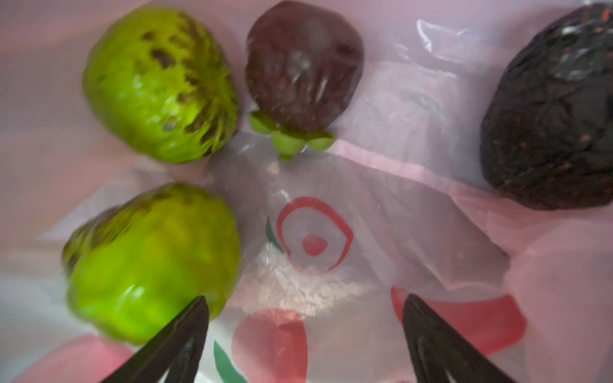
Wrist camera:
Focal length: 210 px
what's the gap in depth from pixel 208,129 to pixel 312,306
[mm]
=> From the viewpoint, pixel 312,306 is farther than pixel 208,129 by approximately 28 mm.
